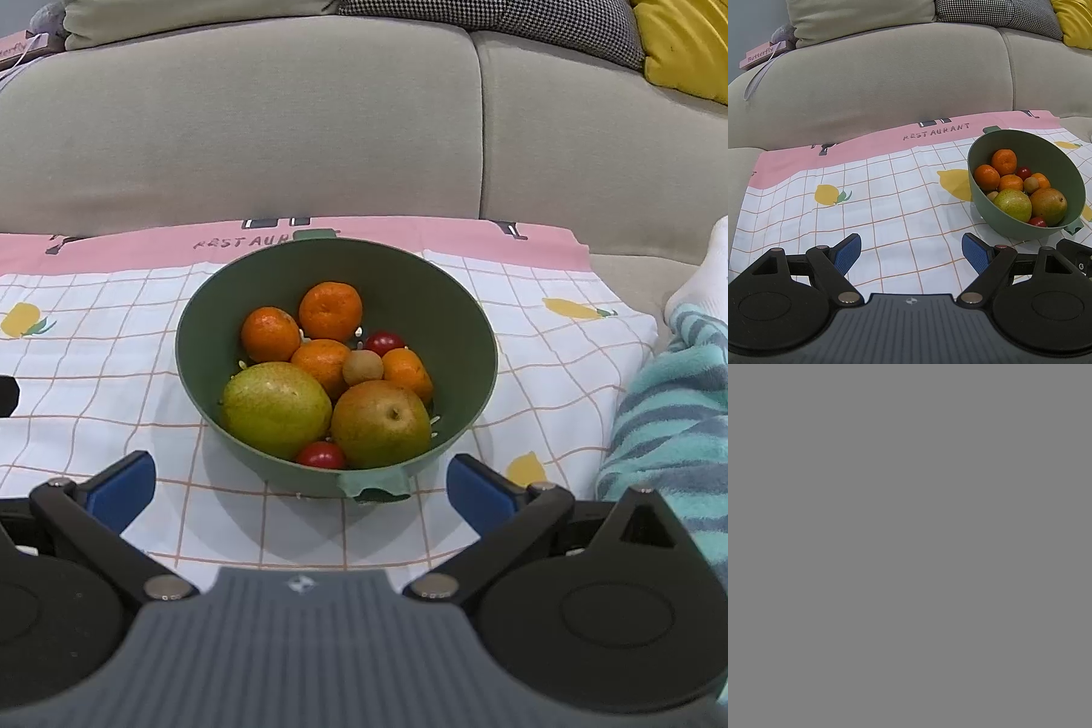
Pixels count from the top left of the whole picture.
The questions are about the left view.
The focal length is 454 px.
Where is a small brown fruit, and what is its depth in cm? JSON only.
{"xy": [362, 368], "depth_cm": 29.2}
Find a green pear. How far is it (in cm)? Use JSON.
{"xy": [275, 408], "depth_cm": 25.8}
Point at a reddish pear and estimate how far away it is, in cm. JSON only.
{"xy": [379, 423], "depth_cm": 23.9}
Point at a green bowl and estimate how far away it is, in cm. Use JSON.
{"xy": [431, 286], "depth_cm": 31.6}
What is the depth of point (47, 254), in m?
0.500
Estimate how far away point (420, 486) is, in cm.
27.1
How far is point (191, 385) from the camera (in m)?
0.255
